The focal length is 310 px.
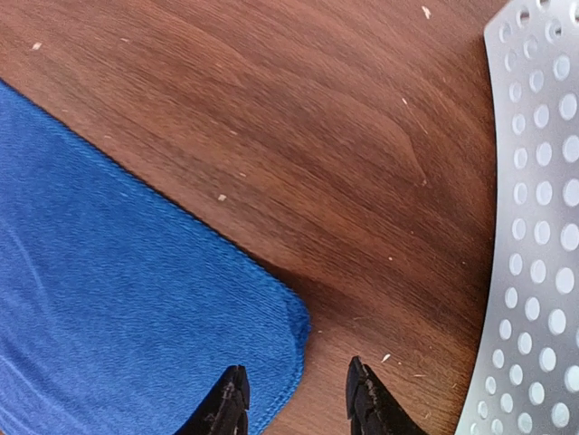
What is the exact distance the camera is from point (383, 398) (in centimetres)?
6.9

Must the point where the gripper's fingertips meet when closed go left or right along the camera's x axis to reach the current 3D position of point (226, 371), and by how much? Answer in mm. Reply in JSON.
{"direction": "left", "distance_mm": 22}

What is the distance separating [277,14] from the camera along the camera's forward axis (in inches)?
4.85

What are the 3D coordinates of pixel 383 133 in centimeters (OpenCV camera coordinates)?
(3.9, -3.6, 12.7)

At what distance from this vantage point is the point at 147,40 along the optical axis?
4.87 inches

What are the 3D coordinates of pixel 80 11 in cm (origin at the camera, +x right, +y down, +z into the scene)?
(-12.5, -12.0, 12.1)

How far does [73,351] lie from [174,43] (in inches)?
6.91

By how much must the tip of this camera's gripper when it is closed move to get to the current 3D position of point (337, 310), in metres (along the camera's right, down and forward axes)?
(0.018, -0.012, 0.040)

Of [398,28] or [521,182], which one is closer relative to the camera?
[521,182]

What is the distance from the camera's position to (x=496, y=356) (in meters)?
0.109

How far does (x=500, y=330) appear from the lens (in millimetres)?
110

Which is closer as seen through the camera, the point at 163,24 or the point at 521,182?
the point at 521,182

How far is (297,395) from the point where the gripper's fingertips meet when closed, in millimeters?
55

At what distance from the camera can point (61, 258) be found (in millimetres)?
130

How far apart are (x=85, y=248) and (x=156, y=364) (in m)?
0.069

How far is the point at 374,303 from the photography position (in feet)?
0.431

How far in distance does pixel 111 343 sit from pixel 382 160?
0.163 metres

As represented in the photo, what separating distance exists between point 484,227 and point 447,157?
1.53 inches

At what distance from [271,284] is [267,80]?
3.49 inches

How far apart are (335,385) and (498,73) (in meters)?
0.170

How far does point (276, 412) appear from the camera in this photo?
0.135 metres

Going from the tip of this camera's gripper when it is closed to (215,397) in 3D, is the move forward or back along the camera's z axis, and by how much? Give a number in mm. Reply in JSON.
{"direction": "back", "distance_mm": 21}

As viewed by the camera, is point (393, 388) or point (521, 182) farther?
point (393, 388)

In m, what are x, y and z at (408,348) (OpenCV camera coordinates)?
(0.056, 0.064, 0.133)

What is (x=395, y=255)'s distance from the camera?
130mm
